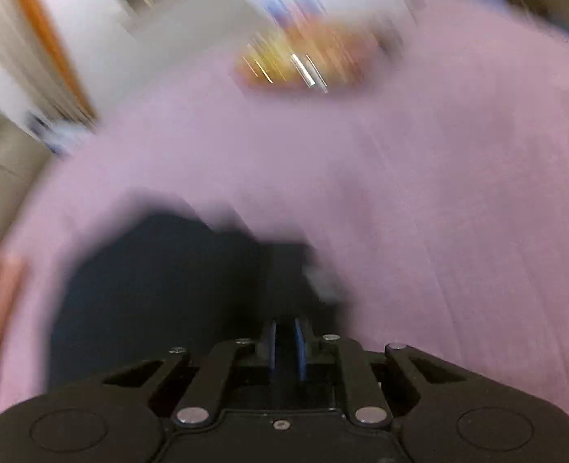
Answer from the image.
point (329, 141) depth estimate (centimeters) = 40
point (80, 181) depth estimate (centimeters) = 83
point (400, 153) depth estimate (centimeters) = 34
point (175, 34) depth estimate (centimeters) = 143
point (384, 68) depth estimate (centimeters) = 48
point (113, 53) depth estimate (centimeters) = 144
